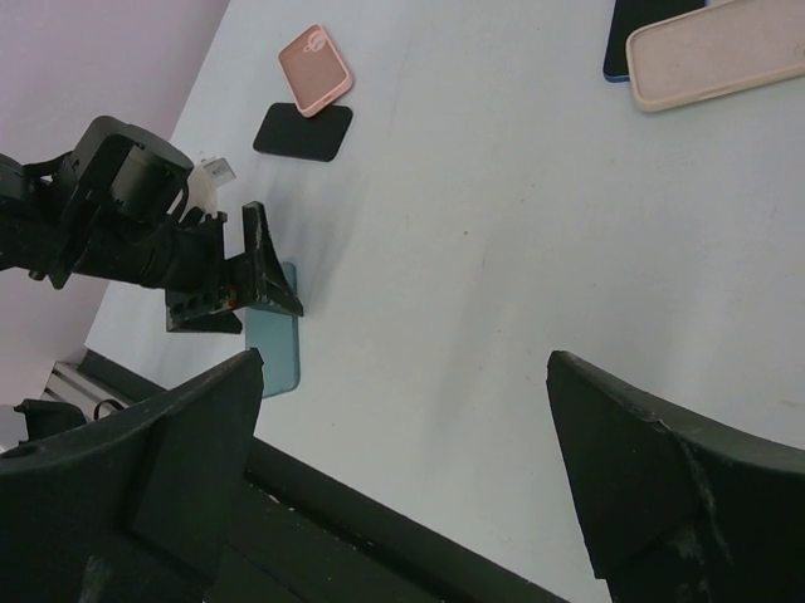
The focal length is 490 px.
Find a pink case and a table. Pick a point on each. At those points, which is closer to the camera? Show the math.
Pink case: pixel (316, 69), depth ≈ 62.1 cm
Table: pixel (403, 364), depth ≈ 44.0 cm
Compare the depths: 44.0 < 62.1
Answer: table
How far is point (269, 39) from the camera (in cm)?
71.3
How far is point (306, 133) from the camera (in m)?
0.596
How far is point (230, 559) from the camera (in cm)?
47.0
